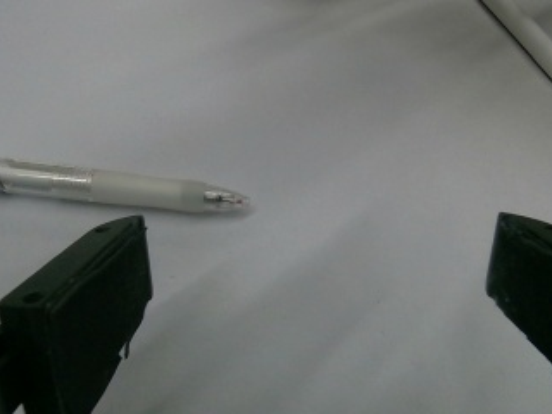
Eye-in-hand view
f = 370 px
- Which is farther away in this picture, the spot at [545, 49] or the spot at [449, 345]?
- the spot at [545, 49]
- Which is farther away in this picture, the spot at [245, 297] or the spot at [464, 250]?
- the spot at [464, 250]
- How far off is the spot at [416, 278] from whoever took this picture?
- 13.5 centimetres
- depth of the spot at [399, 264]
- 13.8 centimetres
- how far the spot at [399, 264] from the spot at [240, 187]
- 6.7 centimetres
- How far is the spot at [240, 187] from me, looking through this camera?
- 14.7 centimetres
